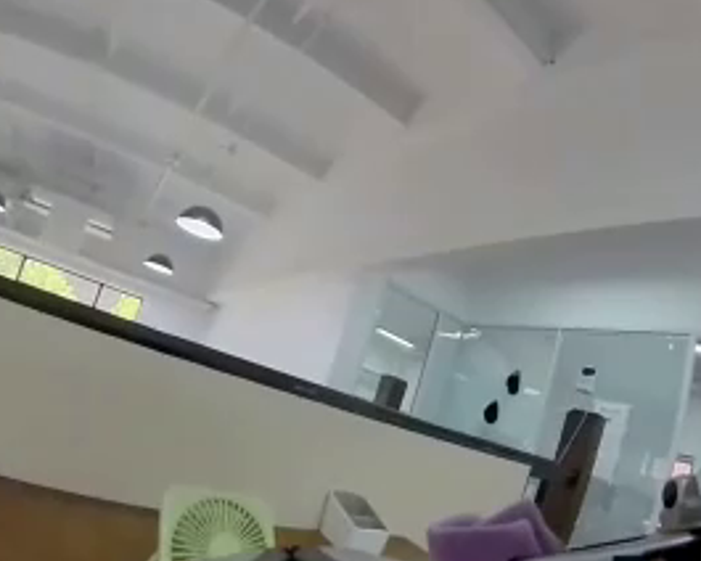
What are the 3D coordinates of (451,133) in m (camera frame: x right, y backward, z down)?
(0.852, -3.361, -1.243)

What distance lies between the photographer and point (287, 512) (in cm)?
66.3

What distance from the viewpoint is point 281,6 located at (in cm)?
299.0

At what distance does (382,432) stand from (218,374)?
0.393 m

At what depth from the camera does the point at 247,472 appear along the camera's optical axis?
2.059 feet

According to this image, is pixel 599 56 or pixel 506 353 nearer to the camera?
pixel 599 56

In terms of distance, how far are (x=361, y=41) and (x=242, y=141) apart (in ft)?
6.065

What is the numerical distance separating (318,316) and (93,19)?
11.948 ft

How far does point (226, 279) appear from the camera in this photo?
5713mm

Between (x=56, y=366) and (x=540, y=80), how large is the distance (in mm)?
3315

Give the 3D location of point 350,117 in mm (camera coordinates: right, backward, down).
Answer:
(24, -4002, -1643)

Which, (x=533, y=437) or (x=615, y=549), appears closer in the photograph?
(x=615, y=549)

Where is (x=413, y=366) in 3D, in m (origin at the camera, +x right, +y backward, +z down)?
(0.741, -4.500, 0.969)

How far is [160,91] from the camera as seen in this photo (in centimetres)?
374.8

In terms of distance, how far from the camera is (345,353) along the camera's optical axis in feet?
12.487

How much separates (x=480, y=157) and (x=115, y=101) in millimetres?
3809

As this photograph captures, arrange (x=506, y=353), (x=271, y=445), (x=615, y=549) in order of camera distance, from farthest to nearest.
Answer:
(x=506, y=353)
(x=271, y=445)
(x=615, y=549)

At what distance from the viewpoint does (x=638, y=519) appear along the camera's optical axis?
2.634 metres

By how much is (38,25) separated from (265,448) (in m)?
4.653

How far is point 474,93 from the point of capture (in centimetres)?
337.5

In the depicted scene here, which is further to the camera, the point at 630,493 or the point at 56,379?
the point at 630,493

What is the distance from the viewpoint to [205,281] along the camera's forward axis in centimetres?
565.7

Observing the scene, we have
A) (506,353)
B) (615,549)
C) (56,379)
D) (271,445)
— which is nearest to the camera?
(615,549)
